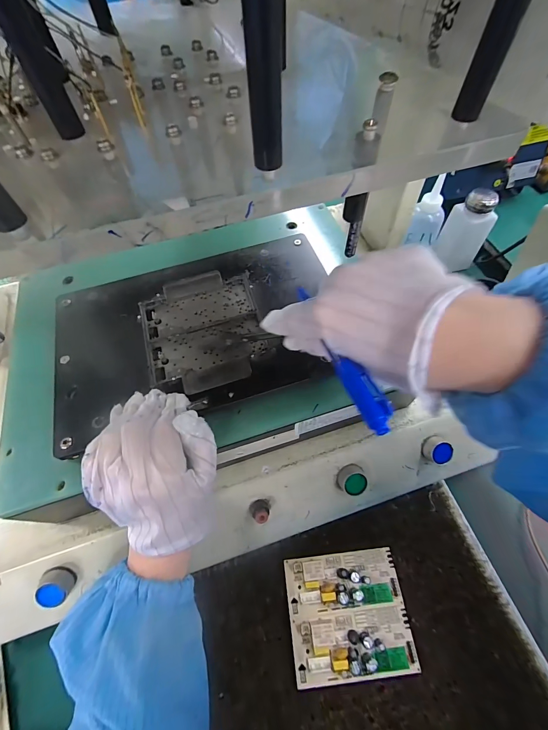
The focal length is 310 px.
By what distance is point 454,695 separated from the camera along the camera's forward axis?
26.9 centimetres

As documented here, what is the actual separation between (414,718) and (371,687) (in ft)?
0.126

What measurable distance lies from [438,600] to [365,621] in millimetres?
76

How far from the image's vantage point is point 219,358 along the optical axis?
290mm

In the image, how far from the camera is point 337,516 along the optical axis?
340 mm

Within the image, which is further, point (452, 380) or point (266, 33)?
point (452, 380)

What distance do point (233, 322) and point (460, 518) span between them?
331 millimetres

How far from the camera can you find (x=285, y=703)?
0.893 ft

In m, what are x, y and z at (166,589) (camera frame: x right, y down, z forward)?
(-0.084, 0.176, 0.244)

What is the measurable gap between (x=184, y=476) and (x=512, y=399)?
20.1cm

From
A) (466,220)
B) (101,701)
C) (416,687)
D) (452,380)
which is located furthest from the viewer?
(466,220)

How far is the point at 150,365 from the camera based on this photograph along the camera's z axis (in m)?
0.283

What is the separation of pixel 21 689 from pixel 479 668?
43.2 centimetres

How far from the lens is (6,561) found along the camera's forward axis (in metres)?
0.292

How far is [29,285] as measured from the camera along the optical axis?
350mm

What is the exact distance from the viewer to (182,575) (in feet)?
0.865

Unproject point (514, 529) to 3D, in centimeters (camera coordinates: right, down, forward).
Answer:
(27.0, 18.5, 35.0)

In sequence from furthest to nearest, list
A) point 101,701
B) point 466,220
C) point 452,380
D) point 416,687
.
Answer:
point 466,220, point 416,687, point 101,701, point 452,380

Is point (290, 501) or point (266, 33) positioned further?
point (290, 501)

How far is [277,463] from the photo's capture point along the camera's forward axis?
12.86 inches

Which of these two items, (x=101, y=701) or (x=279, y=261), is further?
(x=279, y=261)

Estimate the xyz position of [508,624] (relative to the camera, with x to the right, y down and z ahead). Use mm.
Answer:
(219, 242, 290)

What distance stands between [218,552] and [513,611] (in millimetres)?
292
